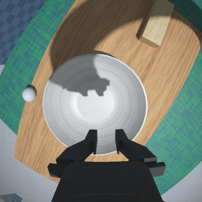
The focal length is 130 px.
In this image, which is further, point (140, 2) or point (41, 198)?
point (41, 198)

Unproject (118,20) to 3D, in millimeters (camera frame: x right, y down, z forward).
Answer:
(36, -169, 234)

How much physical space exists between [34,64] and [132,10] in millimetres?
249

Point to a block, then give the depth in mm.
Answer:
[156, 23], 203 mm

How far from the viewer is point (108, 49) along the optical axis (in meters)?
0.249

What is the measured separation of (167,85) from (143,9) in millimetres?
178

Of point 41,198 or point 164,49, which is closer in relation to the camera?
point 164,49

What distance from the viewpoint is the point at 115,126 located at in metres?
0.271

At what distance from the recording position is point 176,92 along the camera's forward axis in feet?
0.858

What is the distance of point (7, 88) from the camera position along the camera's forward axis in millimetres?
280

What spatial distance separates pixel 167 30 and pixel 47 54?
0.273 meters

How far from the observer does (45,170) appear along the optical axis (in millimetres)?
332

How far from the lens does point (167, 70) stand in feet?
0.827

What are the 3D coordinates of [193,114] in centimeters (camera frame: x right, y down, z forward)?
(24.0, 3.6, 27.2)

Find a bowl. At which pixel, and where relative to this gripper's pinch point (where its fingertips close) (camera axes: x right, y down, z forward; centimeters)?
[94, 101], offset (-1.9, -4.0, 12.1)

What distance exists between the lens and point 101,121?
280mm

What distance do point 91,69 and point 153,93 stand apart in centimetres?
14.2

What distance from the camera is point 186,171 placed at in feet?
1.038

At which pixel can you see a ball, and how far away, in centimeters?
(29, 94), 24.8 centimeters
